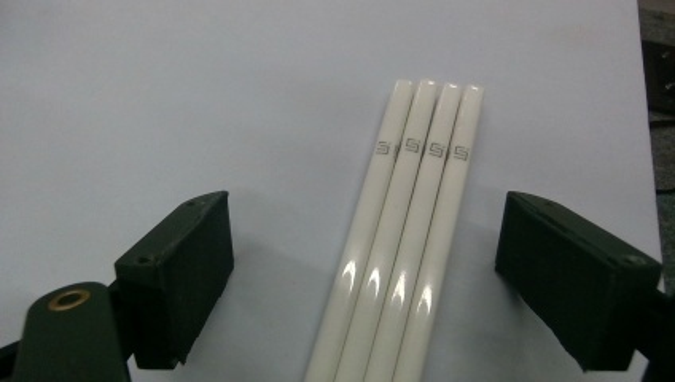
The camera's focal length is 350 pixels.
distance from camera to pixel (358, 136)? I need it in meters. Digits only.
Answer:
0.123
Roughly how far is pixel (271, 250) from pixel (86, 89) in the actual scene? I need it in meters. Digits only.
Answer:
0.101
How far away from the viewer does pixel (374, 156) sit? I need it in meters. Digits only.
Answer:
0.111
